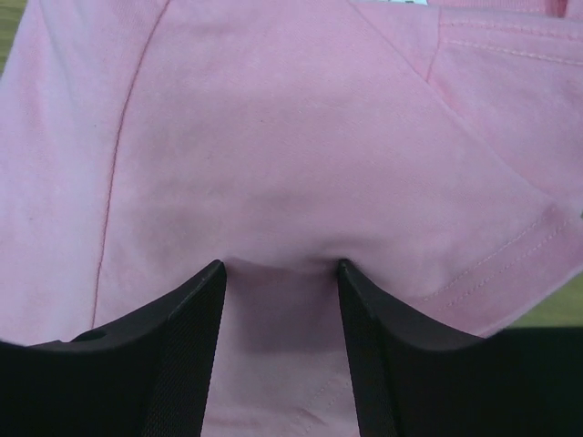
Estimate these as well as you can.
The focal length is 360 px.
Estimate the distance from the camera to the pink cloth at pixel <291, 136>. Answer in a sentence.
In camera coordinates, the pink cloth at pixel <291, 136> has a depth of 15.2 cm.
Based on this photo, what's the distance between the surface at <453, 54> and the pink cloth at pixel <291, 136>? Answer in a sentence.
Taking depth into account, the surface at <453, 54> and the pink cloth at pixel <291, 136> are 7.2 cm apart.
depth of the surface at <40, 179>
Answer in a sentence.
As far as I can tell, the surface at <40, 179> is 16.8 cm from the camera.
From this vantage point, how far off is the surface at <457, 213>? Answer in a sentence.
From the lens, the surface at <457, 213> is about 14.5 cm away.
Let me know the depth of the surface at <91, 22>. Answer in a sentence.
The distance from the camera to the surface at <91, 22> is 15.8 cm.
hey which is further back, the surface at <59, 196> or the surface at <453, 54>
Answer in a sentence.
Checking the surface at <59, 196> against the surface at <453, 54>, the farther from the camera turns out to be the surface at <59, 196>.
For the log: distance between the surface at <40, 179> and the surface at <59, 196>? Answer in a sentence.
The straight-line distance between the surface at <40, 179> and the surface at <59, 196> is 1.2 cm.
Q: distance between the surface at <91, 22> and the surface at <335, 290>? Answer in a sentence.
The segment joining the surface at <91, 22> and the surface at <335, 290> has a length of 16.1 cm.
